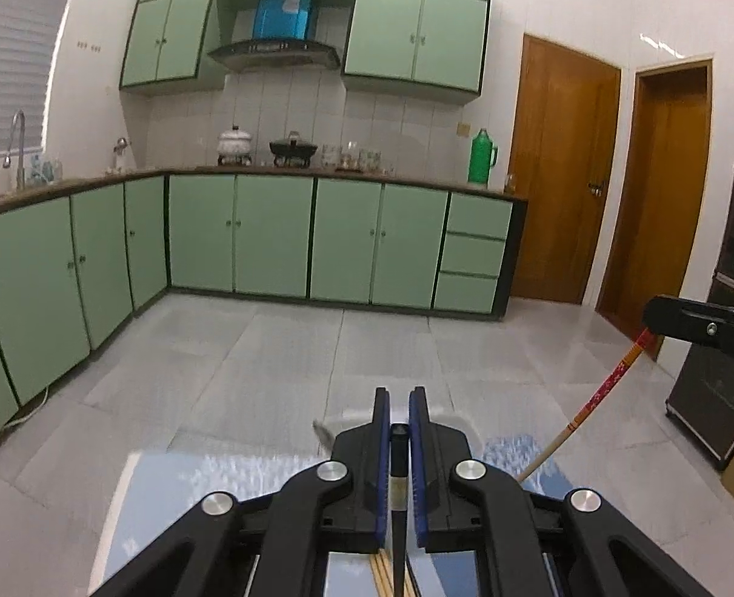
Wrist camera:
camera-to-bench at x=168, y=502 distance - 1 ft
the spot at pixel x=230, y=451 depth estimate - 4 ft
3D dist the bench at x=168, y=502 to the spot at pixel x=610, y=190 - 10 ft
